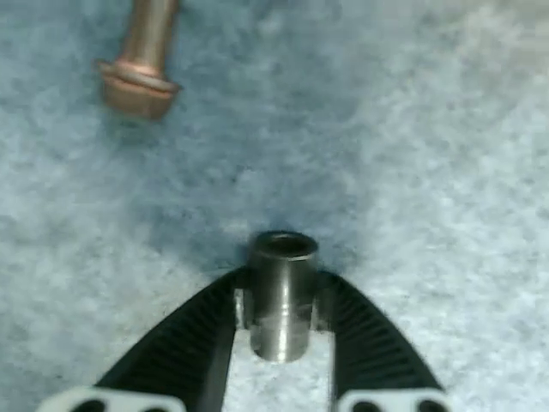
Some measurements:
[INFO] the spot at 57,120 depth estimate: 10.1 centimeters
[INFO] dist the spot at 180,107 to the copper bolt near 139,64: 1.6 centimeters
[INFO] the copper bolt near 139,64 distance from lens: 8.7 centimeters
